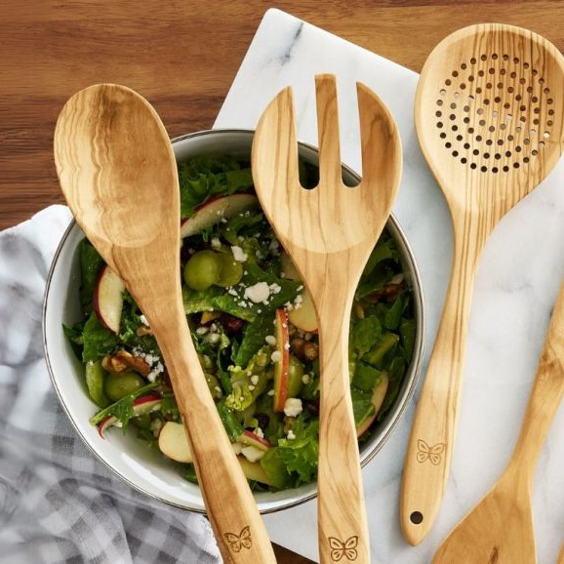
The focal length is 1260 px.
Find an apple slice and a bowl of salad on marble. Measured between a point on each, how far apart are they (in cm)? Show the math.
Apple slice: at (282, 360), depth ~ 73.8 cm
Bowl of salad on marble: at (227, 341), depth ~ 74.5 cm
Gap in the image plane ~ 3.5 cm
Depth gap = 74.5 - 73.8 = 0.7 cm
Total distance = sqrt(gap in the image plane**2 + depth gap**2) = sqrt(3.5**2 + 0.7**2) = 3.6 cm
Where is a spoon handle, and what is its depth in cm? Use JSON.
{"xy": [441, 388], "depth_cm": 75.0}
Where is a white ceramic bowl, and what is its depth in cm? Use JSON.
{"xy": [133, 449], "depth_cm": 73.3}
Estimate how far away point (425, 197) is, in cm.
78.8
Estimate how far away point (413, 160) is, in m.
0.791
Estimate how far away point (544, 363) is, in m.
0.763
